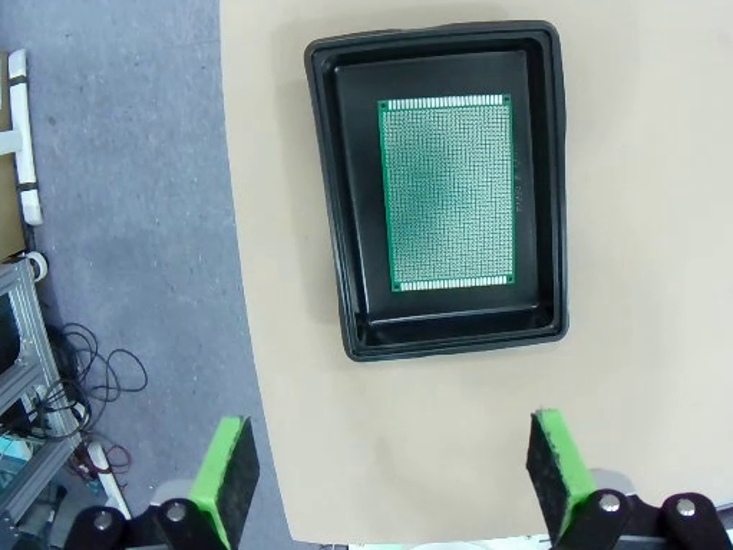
The distance between the camera and pixel [15, 231] comes out to 121.3 centimetres.
Relative to the camera, pixel [180, 185] is deeper than pixel [601, 144] by 92.2 centimetres.
Between pixel [385, 369] and pixel [565, 13], the lens is nearest to pixel [565, 13].
